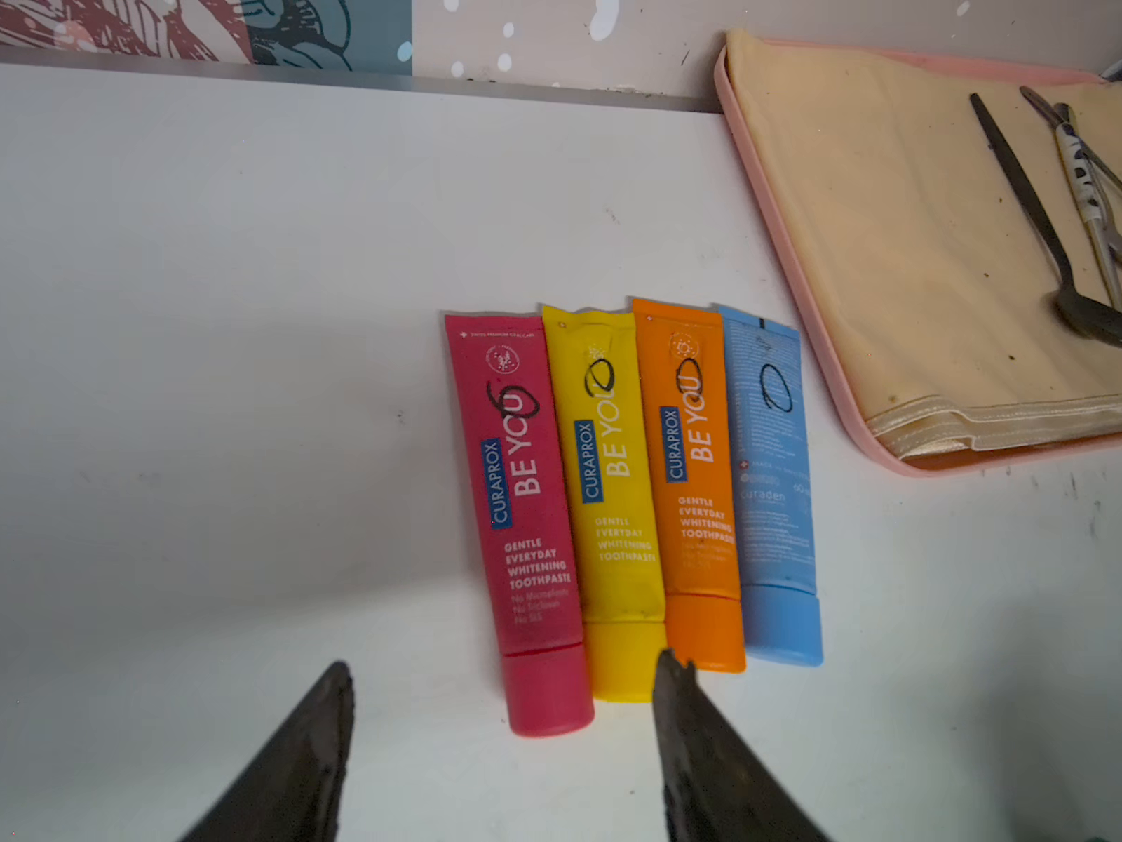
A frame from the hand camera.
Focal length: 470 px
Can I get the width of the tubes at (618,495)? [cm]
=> That'd be about 3.2 centimeters.
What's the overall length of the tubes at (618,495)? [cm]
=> It comes to about 14.6 centimeters.
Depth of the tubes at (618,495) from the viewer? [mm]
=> Somewhere near 175 millimeters.
